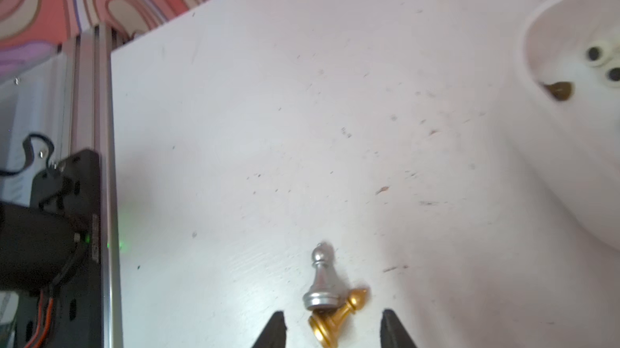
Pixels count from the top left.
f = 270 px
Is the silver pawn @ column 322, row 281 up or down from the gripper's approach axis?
down

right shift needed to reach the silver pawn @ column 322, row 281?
nope

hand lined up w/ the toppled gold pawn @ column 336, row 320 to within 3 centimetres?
nope

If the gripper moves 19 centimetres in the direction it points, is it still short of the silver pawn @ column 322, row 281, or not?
nope

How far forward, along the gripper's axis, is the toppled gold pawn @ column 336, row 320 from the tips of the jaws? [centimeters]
5.6 centimetres

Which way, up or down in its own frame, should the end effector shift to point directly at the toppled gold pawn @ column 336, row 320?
down

